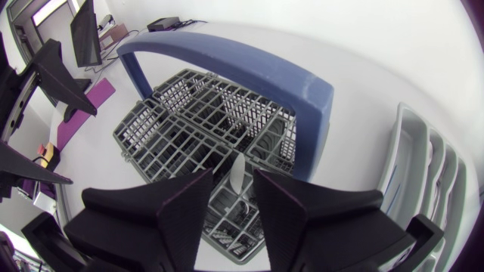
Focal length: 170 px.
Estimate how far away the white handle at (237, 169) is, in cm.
13.0
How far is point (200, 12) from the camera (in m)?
0.75
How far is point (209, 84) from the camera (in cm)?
21.2
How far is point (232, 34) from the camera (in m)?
0.60
